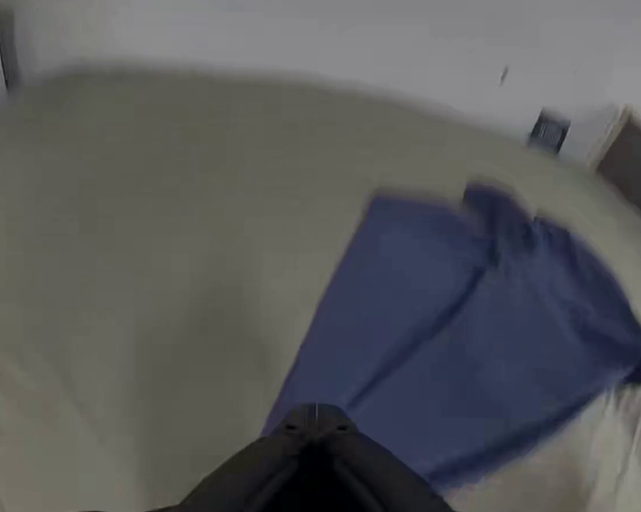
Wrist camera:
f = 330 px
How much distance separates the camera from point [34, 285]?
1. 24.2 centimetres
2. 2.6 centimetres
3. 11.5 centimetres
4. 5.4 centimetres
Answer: 1
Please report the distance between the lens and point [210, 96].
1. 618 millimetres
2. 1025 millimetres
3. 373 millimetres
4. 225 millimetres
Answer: 1
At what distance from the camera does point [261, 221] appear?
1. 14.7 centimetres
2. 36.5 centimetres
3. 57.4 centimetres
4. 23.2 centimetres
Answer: 2
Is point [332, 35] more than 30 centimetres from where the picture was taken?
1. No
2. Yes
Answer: 2
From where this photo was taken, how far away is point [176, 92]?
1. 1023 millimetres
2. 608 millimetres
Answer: 2
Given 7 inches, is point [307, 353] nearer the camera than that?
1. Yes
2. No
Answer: 2
